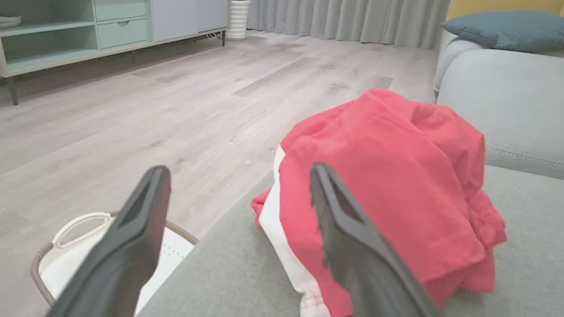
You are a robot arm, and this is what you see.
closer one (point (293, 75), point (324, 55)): Point (293, 75).
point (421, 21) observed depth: 3.56 metres.
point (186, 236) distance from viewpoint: 0.65 metres.
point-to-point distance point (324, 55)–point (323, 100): 1.20 metres.
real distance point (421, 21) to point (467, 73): 2.72 metres.
